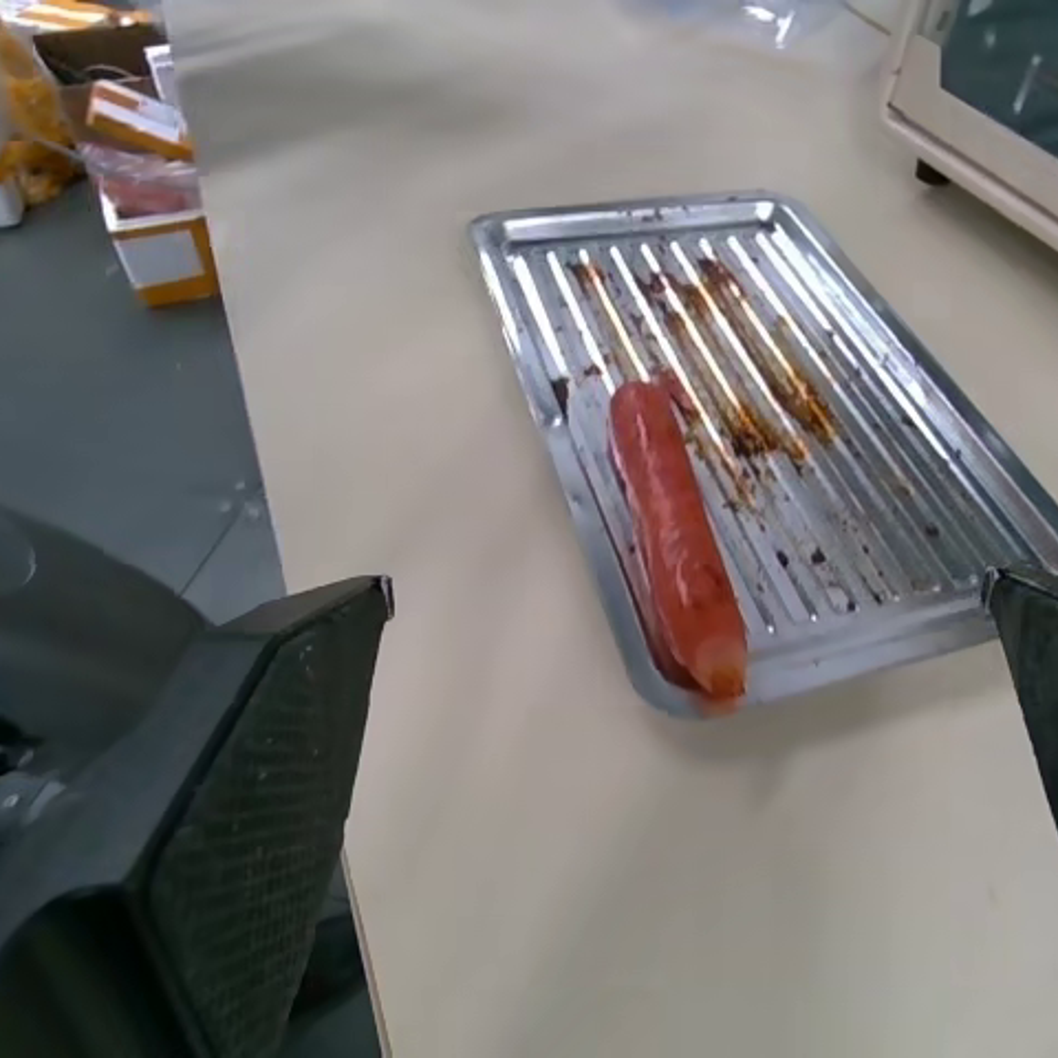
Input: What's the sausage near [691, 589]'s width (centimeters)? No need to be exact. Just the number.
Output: 2
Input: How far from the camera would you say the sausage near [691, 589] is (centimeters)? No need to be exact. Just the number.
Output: 21
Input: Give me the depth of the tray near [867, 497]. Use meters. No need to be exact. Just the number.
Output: 0.26
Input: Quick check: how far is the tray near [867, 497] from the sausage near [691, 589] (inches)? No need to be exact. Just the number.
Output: 3
